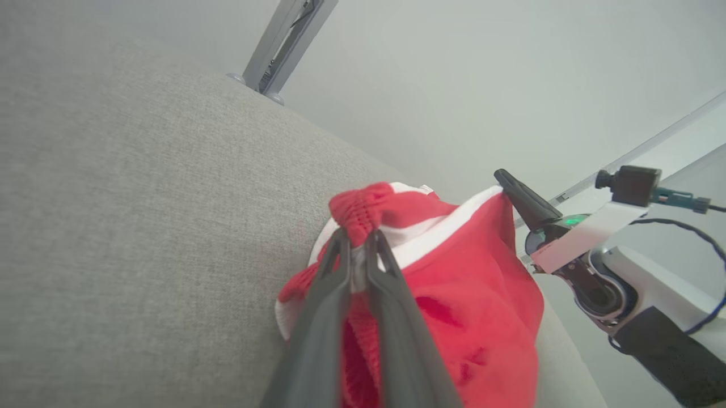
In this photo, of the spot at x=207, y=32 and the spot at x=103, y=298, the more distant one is the spot at x=207, y=32.
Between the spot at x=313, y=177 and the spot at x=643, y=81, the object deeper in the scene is the spot at x=643, y=81.
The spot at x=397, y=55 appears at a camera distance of 52.2 centimeters.
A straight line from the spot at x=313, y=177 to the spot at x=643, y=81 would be 87.2 centimeters long.
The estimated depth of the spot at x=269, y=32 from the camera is 45.5 centimeters.
